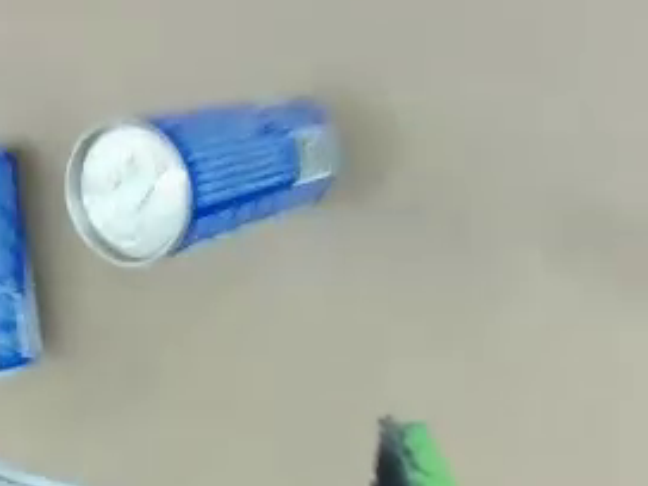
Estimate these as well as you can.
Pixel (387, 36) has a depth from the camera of 38.7 cm.
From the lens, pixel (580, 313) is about 37.6 cm away.
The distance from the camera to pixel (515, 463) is 40.0 cm.
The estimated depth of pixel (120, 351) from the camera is 48.3 cm.
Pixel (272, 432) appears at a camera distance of 45.0 cm.
